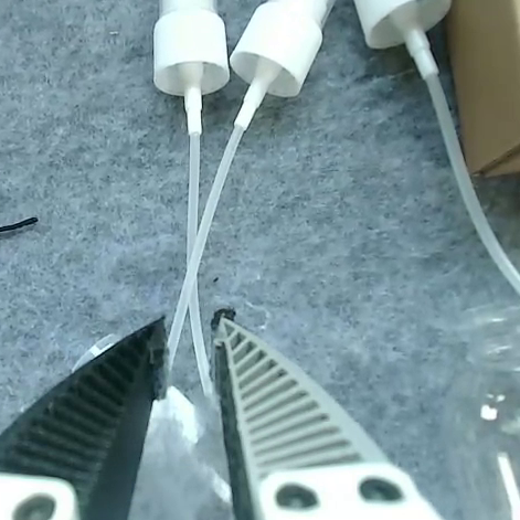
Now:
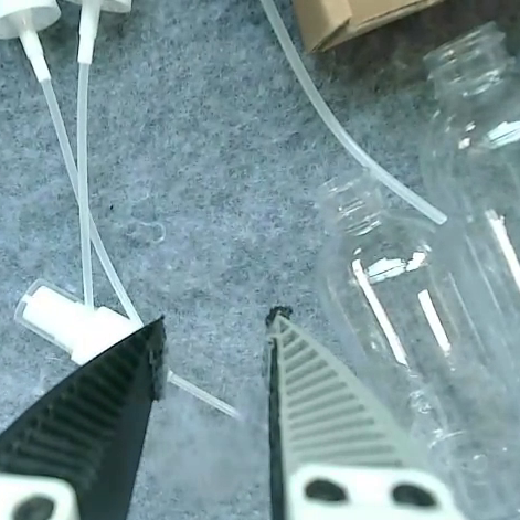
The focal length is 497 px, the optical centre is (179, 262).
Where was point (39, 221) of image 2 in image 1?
[132, 274]
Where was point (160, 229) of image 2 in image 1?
[265, 315]
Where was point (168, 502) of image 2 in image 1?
out of view
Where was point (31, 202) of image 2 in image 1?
[131, 253]
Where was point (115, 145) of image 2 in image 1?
[239, 217]
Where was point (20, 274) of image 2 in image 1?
[90, 326]
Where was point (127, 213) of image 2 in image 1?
[231, 290]
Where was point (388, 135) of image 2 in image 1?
out of view
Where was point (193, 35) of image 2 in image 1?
[350, 134]
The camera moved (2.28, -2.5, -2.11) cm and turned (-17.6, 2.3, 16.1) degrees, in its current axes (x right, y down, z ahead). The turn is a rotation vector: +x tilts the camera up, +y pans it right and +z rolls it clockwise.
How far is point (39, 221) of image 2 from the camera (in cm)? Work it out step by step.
Match in image 1: (132, 274)
Lens distortion: small
Without the rotation = (132, 274) rotated by (17.6, -2.3, -16.1) degrees = (93, 136)
Shift in y = 136 - 221 = -85 px
Pixels from centre = 136 - 262 = -126 px
Depth = (focal length · move down - pixels from centre · move ahead) / shift = (497 · (-2.5) - (-126) · (-2.11)) / (-85) = (-1242.5 - 265.86) / (-85) = -1508.36 / (-85) = 17.7 cm
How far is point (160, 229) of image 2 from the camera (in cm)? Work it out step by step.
Match in image 1: (265, 315)
Lens distortion: small
Without the rotation = (265, 315) rotated by (17.6, -2.3, -16.1) degrees = (236, 139)
Shift in y = 139 - 229 = -90 px
Pixels from centre = 139 - 262 = -123 px
Depth = (focal length · move down - pixels from centre · move ahead) / shift = (497 · (-2.5) - (-123) · (-2.11)) / (-90) = (-1242.5 - 259.53) / (-90) = -1502.03 / (-90) = 16.7 cm
